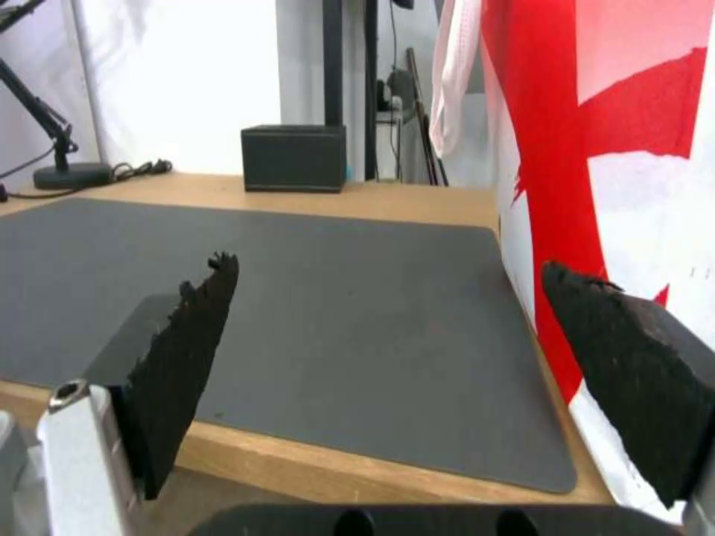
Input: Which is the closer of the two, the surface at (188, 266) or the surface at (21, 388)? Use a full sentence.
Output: The nearer to the camera, of the surface at (188, 266) and the surface at (21, 388), is the surface at (21, 388).
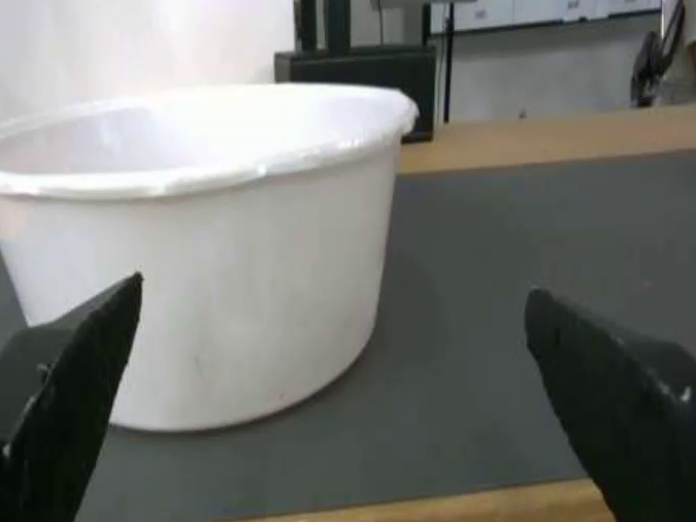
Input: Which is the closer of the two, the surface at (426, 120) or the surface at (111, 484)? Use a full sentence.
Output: The nearer to the camera, of the surface at (426, 120) and the surface at (111, 484), is the surface at (111, 484).
